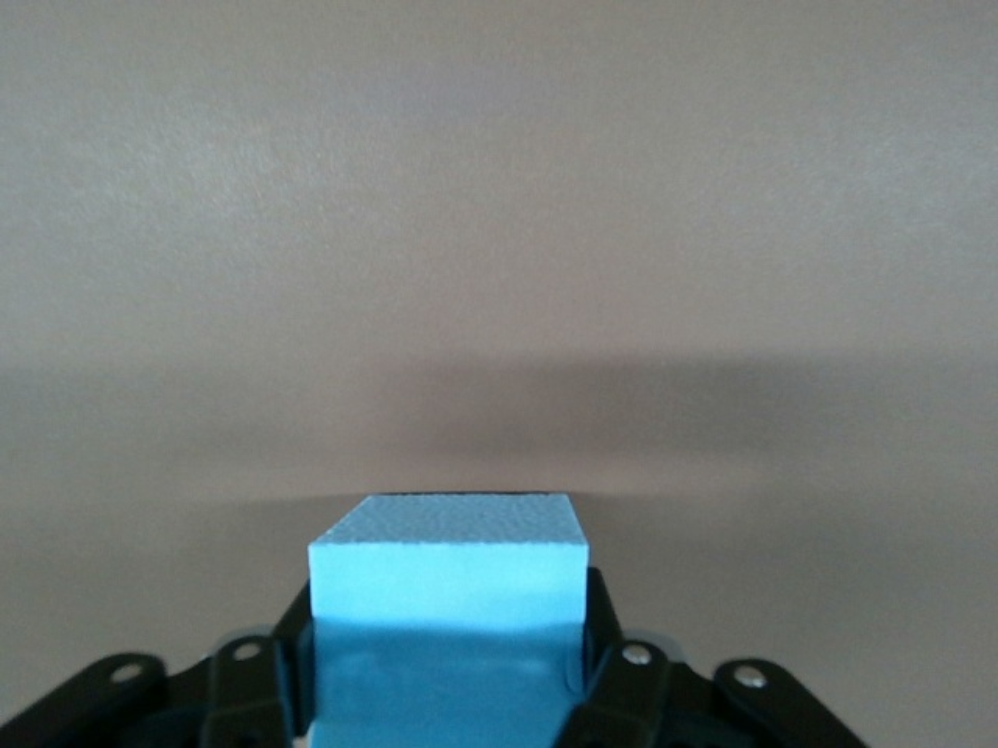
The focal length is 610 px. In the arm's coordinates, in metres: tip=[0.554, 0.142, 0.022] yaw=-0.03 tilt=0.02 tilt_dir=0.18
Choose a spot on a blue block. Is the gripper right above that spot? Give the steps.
Blue block: pixel (449, 569)
Where the gripper would land: (463, 595)
Error right in the picture ≈ -0.002 m
Error up in the picture ≈ 0.022 m
Picture right, in the arm's axes = (cos(yaw), sin(yaw)) = (cos(-0.03), sin(-0.03)) = (1.000, -0.030)
Picture up, in the arm's axes = (-sin(yaw), cos(yaw)) = (0.030, 1.000)
Move = error right × picture right + error up × picture up = -0.002 × (1.000, -0.030) + 0.022 × (0.030, 1.000) = (-0.001, 0.022) m
New position = tip + move = (0.554, 0.142) + (-0.001, 0.022) = (0.553, 0.164) m
Distance to move = √((-0.001)² + 0.022²) = 0.022 m
Lined up (within 0.02 m)? 0.022 ≥ 0.02, so no
